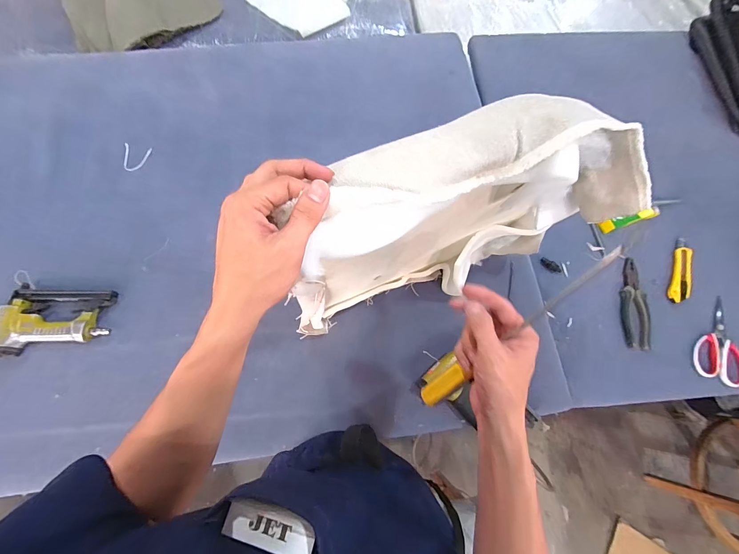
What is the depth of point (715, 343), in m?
0.679
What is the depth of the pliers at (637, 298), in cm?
70.5
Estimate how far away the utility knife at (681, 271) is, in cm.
73.6
